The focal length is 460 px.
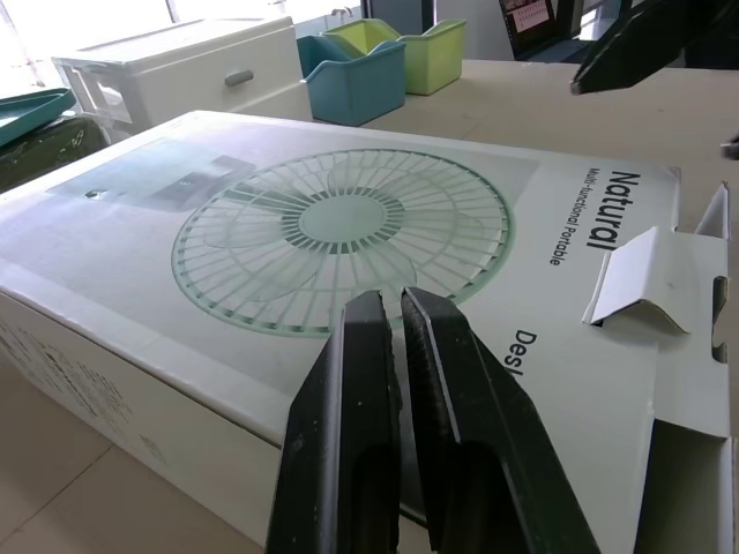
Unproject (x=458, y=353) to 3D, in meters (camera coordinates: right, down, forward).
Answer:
(0.014, 0.013, 0.074)

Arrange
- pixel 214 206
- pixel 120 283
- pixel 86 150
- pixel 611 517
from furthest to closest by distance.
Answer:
pixel 86 150 > pixel 214 206 > pixel 120 283 > pixel 611 517

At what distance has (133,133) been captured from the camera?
334 millimetres

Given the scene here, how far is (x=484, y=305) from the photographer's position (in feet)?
0.372

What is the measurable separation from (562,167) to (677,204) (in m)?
0.039

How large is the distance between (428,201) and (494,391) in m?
0.096

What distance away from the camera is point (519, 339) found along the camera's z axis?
104 mm

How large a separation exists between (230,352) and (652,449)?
94 millimetres

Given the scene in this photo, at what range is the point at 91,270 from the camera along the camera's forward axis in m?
0.144

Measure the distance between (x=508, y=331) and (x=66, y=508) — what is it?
172 millimetres

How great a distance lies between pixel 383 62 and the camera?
0.464 m

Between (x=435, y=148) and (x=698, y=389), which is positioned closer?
(x=698, y=389)

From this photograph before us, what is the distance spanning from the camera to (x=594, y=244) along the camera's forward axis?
131mm

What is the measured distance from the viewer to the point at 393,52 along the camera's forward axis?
1.540 feet

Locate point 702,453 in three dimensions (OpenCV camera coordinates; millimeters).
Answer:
(63, 34, 85)

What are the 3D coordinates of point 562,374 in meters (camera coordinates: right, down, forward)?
(0.041, 0.021, 0.096)

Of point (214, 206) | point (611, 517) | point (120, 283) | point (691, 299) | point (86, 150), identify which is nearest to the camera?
point (611, 517)

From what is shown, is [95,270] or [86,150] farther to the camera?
[86,150]

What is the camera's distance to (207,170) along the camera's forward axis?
0.658 ft

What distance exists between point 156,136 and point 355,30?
1.371ft

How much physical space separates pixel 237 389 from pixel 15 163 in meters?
0.322

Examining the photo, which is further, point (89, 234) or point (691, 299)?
point (89, 234)

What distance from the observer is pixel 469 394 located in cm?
6.6
